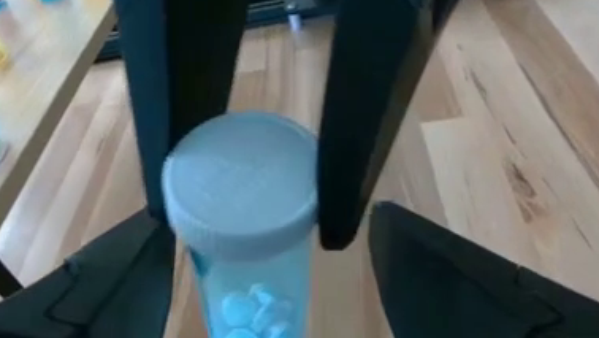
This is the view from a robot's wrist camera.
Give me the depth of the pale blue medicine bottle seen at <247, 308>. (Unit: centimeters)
9.8 centimeters.
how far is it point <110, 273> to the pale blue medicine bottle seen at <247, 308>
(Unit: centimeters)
3.5 centimeters.
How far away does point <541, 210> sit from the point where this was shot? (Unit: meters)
0.333 meters.
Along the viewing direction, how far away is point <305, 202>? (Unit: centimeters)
8.4 centimeters.
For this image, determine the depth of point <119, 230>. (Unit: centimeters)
8.5 centimeters.
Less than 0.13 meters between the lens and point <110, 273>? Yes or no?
Yes.
